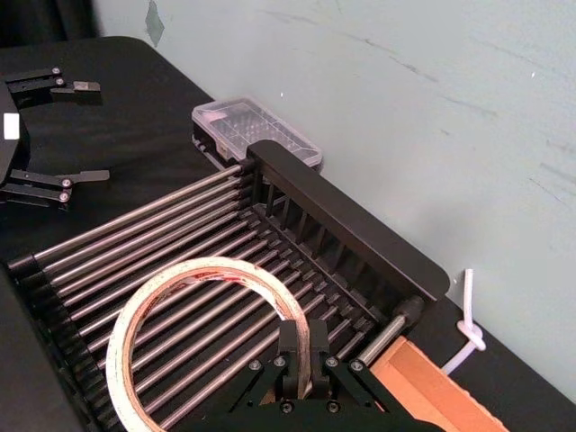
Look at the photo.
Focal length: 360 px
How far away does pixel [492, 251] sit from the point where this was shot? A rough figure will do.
0.31 m
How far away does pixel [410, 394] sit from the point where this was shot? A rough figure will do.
0.29 m
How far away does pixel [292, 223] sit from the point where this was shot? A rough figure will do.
0.36 m
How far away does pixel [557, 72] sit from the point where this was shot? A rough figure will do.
0.23 m
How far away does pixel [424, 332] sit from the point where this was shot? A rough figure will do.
0.33 m
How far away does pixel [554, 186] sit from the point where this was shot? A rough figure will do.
0.26 m
